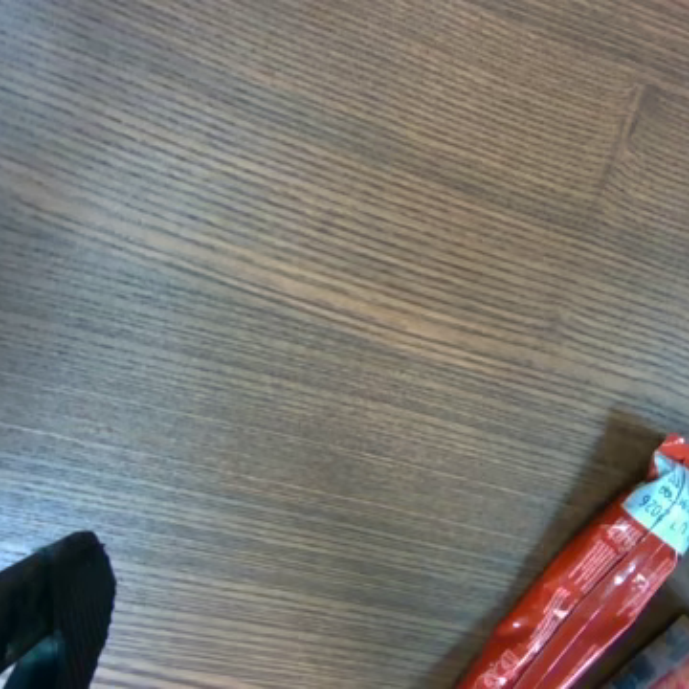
If I want the fingers aimed exactly at the slim red packet @ (x=577, y=611), how do I shift them without going forward?
Answer: Move 1.9 in to the right and 3.6 in down.
Tool tip moves 1 in along its heading. Still short of the slim red packet @ (x=577, y=611) afterwards?
Answer: yes
